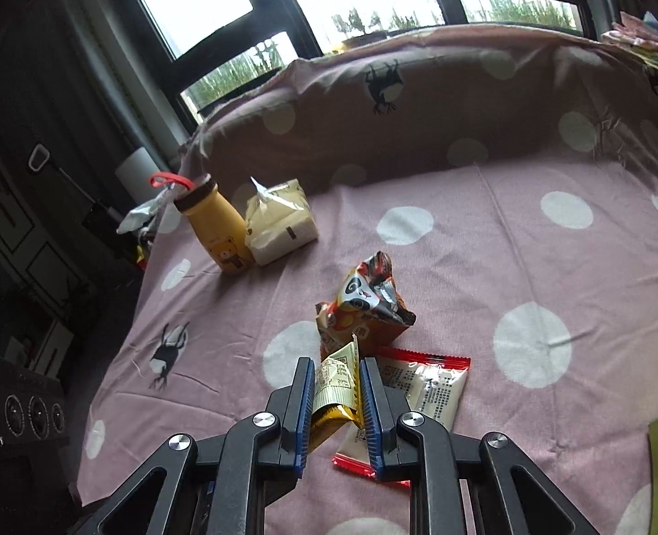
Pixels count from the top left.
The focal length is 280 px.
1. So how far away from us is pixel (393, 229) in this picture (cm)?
31.3 cm from the camera.
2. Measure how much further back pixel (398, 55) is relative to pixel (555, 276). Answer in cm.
by 18.5 cm
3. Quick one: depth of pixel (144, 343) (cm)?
Pixel (144, 343) sits about 34.3 cm away.
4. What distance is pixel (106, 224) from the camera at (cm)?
About 96.8 cm from the camera.
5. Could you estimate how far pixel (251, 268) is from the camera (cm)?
Close to 37.2 cm.
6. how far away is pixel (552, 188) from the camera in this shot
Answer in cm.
Roughly 25.6 cm from the viewpoint.
